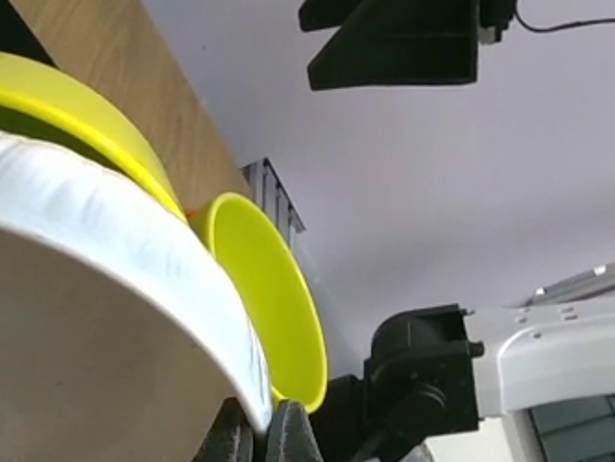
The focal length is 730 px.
**Does pixel x=115, y=67 lie farther from the camera than pixel x=61, y=442?**
Yes

**Find the distance between pixel x=458, y=67 and the camera.**
Roughly 14 inches

**Estimate how far from the lens pixel x=56, y=411 is.**
Roughly 7 inches

**need distance pixel x=56, y=411 to pixel x=115, y=67**
Roughly 14 inches

**Work out whether pixel x=427, y=43 or pixel x=74, y=10 is the more distant one.**
Pixel x=74, y=10

**Estimate depth: pixel x=569, y=36.**
Roughly 27 inches

